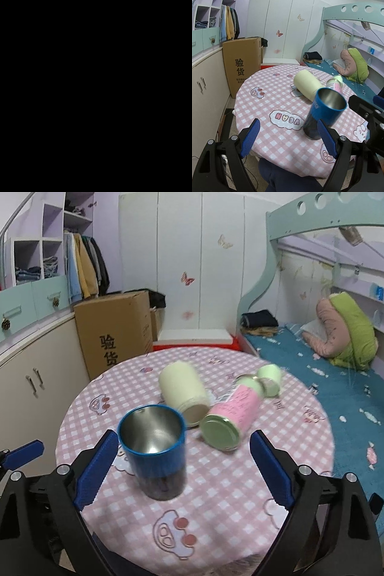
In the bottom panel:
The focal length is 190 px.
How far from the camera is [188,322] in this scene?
176.9cm

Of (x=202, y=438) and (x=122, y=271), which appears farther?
(x=122, y=271)

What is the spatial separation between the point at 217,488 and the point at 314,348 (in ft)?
5.11

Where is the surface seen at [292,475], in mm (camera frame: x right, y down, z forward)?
(46, 42, 68)

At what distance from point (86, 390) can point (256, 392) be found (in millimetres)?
388

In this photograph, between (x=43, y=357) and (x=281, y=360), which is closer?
(x=43, y=357)

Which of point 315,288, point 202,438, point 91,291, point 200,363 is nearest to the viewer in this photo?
point 202,438

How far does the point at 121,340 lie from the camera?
1090mm

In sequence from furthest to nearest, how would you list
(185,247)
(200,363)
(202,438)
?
(185,247)
(200,363)
(202,438)

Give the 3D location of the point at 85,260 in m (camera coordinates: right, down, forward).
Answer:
(-0.778, -0.915, 0.973)

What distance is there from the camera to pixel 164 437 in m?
0.18

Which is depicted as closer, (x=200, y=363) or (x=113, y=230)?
(x=200, y=363)

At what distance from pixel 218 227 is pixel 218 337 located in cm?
106.6

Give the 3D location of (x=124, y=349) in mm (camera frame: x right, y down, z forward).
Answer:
(-437, -221, 1127)

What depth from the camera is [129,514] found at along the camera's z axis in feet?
0.60

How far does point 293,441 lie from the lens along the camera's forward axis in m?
0.28

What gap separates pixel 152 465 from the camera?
153 millimetres

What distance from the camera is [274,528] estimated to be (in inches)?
6.42

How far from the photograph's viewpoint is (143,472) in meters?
0.16

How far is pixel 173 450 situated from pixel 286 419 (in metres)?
0.27

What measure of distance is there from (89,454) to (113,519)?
0.565ft

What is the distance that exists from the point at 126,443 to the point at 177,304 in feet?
5.60

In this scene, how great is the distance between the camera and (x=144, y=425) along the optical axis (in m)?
0.19
